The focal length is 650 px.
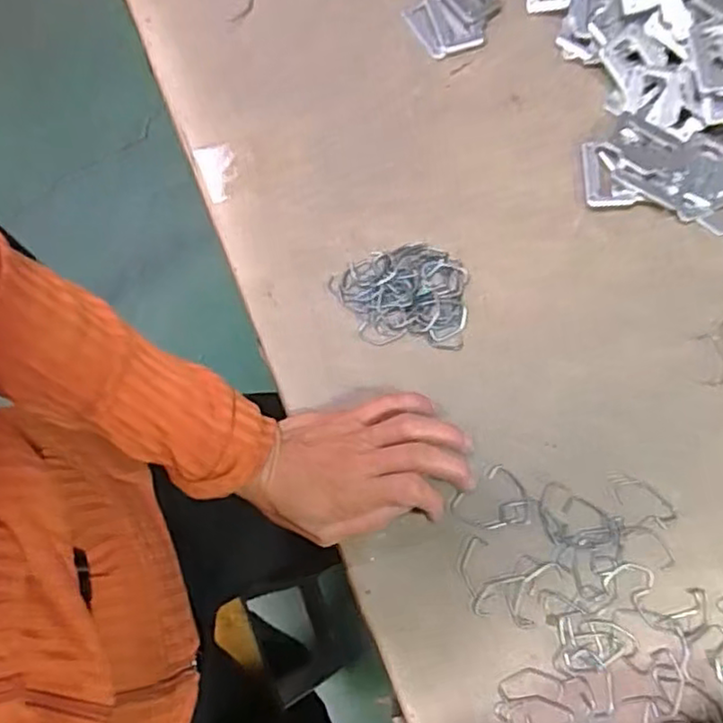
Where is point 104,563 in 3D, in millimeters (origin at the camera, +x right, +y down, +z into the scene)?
(-140, 112, 352)

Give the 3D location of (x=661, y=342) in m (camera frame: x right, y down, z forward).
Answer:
(0.203, -0.011, 0.435)

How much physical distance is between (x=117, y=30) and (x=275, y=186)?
1527 millimetres

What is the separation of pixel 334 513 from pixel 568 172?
0.970ft

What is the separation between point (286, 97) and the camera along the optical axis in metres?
0.529

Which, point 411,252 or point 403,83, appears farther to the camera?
point 403,83

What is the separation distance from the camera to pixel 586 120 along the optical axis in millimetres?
498

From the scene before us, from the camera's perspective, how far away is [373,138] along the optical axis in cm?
50.5

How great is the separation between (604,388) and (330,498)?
197mm

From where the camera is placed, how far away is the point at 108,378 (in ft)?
1.162

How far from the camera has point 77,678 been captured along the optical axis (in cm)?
27.8

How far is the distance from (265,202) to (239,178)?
0.099 ft

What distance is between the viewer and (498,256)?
471 mm

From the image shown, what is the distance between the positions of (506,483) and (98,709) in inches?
10.28

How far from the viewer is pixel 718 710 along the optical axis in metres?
0.354

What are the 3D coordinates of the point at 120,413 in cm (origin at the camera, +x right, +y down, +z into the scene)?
(-12.9, 3.1, 36.0)

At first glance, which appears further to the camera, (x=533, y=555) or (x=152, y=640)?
(x=533, y=555)

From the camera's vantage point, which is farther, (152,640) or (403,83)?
(403,83)

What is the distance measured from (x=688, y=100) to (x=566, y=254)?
138 mm

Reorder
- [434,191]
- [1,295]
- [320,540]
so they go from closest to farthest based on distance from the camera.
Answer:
1. [1,295]
2. [320,540]
3. [434,191]

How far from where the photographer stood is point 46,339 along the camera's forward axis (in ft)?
1.097

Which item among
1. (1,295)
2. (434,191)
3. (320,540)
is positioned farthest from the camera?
(434,191)

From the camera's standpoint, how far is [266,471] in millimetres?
393
